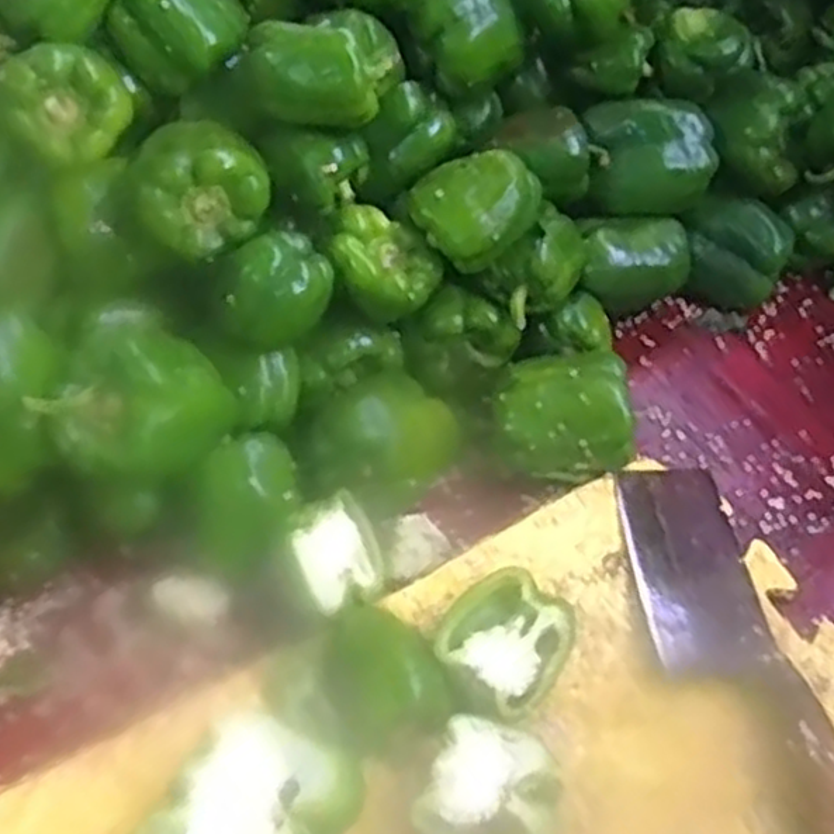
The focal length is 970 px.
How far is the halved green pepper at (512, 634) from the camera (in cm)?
49.8
